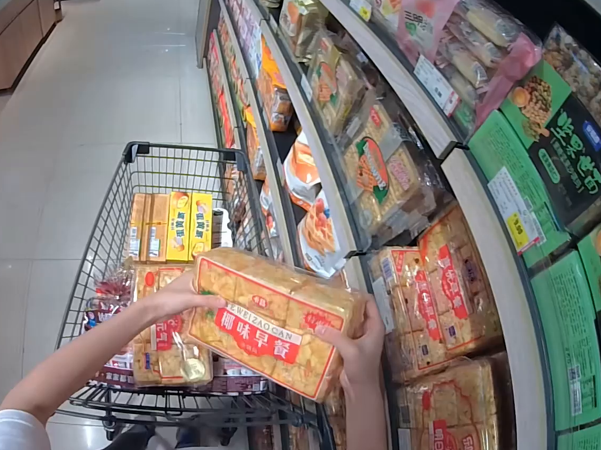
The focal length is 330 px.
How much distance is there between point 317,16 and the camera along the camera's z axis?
0.783 metres

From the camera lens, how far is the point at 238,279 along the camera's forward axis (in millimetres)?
402

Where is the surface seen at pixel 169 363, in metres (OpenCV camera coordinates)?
(-0.214, 0.242, 0.489)

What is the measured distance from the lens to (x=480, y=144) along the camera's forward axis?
369 millimetres

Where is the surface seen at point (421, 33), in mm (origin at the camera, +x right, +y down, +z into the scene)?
(206, -284, 411)

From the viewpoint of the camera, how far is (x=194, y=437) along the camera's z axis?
3.355 feet

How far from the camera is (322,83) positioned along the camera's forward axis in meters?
0.737

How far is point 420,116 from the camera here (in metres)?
0.426

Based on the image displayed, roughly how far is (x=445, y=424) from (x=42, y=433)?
501 millimetres

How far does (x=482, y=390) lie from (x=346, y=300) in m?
0.236

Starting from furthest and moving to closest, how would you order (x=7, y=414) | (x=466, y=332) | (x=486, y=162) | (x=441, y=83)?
(x=466, y=332) > (x=441, y=83) > (x=486, y=162) > (x=7, y=414)

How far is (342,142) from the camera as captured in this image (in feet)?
2.316

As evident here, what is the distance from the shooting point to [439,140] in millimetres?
396

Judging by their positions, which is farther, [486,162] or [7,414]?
[486,162]

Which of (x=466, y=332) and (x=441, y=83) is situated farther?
(x=466, y=332)

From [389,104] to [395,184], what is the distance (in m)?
0.174

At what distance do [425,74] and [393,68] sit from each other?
0.058 meters

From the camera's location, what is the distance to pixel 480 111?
14.09 inches

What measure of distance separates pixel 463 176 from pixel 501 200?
0.057 m

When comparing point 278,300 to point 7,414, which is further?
point 278,300

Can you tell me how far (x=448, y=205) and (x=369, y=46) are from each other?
0.304 m

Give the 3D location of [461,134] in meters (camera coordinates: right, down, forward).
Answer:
(0.230, -0.121, 0.397)

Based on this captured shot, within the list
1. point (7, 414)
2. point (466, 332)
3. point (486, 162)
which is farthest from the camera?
point (466, 332)
